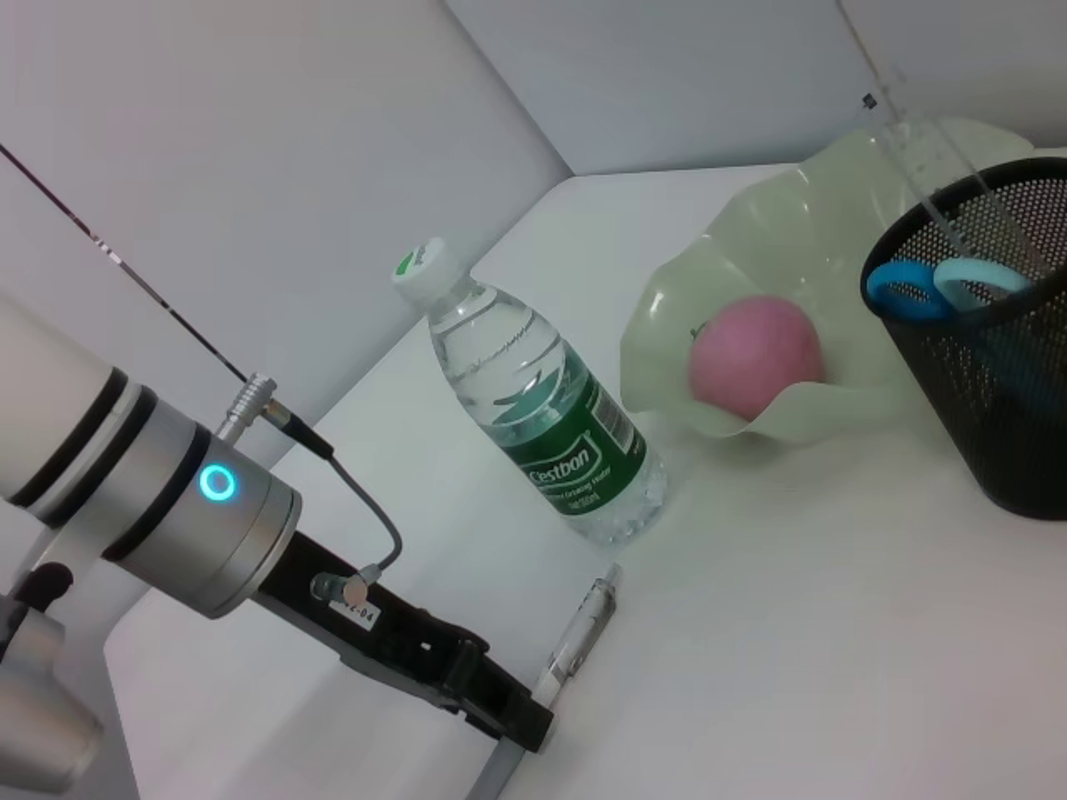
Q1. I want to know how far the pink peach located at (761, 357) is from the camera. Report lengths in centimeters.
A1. I'd estimate 47.5 cm.

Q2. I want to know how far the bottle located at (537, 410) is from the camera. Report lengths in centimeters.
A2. I'd estimate 47.2 cm.

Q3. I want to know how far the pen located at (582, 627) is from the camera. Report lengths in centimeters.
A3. I'd estimate 47.5 cm.

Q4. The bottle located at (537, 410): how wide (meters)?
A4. Around 0.059 m, I'd say.

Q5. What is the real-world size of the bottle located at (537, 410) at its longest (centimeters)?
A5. I'd say 18.0 cm.

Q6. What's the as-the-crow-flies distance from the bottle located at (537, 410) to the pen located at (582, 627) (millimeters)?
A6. roughly 104 mm

